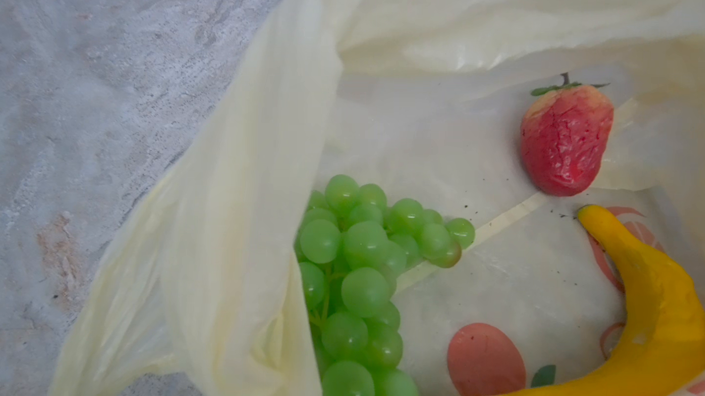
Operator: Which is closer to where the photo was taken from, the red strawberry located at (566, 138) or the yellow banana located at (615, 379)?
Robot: yellow banana
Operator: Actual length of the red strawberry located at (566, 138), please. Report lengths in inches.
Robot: 2.9
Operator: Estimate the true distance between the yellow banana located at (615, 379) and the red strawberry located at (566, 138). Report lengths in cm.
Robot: 13.8
